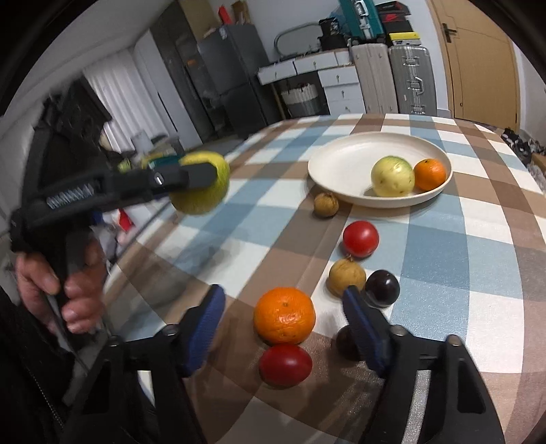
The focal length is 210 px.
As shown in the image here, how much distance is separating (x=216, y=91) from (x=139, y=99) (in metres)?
1.805

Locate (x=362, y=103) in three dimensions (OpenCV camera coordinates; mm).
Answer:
(773, -1285, 1631)

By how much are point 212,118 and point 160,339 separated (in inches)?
133.58

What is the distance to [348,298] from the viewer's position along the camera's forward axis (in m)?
0.107

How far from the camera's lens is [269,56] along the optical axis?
6.369ft

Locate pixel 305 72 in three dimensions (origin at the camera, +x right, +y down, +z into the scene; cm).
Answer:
(23.0, -164.2, 161.3)

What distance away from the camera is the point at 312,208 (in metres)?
0.266

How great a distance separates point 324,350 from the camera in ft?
0.460

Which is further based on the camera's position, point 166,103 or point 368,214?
point 166,103

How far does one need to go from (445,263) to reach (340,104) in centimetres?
214.1

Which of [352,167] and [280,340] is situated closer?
[280,340]

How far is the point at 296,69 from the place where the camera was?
5.325 ft

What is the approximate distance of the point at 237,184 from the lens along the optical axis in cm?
39.0

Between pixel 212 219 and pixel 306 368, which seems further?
pixel 212 219

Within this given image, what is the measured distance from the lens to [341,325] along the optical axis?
0.493 feet

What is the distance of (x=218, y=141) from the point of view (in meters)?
3.014

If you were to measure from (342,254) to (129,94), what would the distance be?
4.293 meters

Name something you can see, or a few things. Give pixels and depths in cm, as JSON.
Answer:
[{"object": "red tomato", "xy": [285, 364], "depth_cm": 11.6}, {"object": "small brown fruit", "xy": [326, 204], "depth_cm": 23.2}, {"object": "dark plum", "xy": [382, 288], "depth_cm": 14.1}, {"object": "big orange", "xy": [284, 315], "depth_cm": 13.5}, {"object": "tan round fruit", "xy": [347, 277], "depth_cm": 15.2}]
